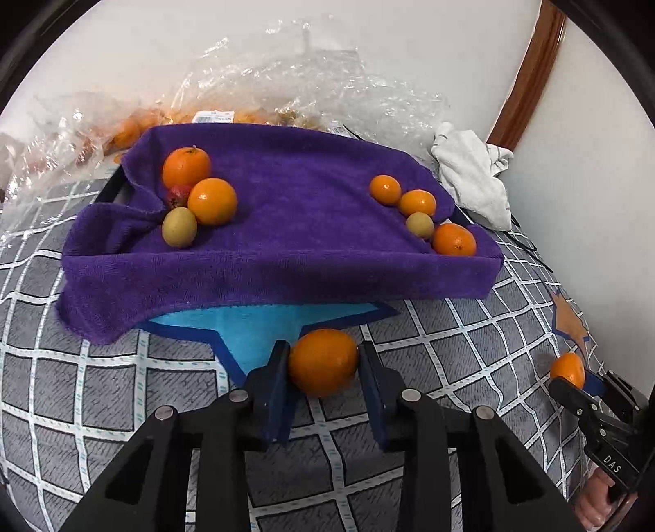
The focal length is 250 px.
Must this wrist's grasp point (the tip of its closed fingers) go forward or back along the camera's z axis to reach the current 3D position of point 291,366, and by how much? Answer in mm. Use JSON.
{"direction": "back", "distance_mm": 23}

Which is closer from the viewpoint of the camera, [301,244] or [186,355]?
[186,355]

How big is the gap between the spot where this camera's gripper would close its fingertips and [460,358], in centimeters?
10.3

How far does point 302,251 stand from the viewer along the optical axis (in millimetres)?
126

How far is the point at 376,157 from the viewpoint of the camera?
28.9 centimetres

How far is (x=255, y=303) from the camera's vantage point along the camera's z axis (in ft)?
0.439

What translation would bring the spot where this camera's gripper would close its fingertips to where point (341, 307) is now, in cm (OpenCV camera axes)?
(1.1, -2.0, 2.5)

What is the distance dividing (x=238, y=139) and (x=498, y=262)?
290 mm

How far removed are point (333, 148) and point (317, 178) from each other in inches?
2.51

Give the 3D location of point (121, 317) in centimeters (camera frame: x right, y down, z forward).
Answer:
(-10.5, 1.7, 9.8)

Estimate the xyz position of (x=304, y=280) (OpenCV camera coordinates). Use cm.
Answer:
(-1.0, -0.2, 13.1)

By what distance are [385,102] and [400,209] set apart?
0.809 feet

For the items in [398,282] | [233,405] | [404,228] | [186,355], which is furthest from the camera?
[404,228]

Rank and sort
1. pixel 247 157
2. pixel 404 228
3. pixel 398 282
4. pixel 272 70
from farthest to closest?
pixel 272 70, pixel 247 157, pixel 404 228, pixel 398 282

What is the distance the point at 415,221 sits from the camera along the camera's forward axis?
212 millimetres

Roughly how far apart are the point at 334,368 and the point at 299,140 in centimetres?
25.4

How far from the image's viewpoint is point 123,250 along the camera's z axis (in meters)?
0.123

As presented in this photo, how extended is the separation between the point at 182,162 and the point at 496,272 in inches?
11.15

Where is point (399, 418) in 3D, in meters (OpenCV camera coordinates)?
(0.024, 0.043, 0.070)

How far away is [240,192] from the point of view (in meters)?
0.195

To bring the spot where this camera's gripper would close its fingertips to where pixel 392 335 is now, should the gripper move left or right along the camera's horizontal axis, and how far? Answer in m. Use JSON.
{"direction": "right", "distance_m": 0.044}

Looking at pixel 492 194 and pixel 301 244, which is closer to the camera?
pixel 301 244

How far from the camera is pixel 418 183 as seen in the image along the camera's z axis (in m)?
0.279

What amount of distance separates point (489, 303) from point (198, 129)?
348 millimetres

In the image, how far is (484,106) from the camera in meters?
0.402

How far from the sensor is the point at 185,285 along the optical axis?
110 millimetres

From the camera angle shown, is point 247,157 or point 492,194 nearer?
point 247,157
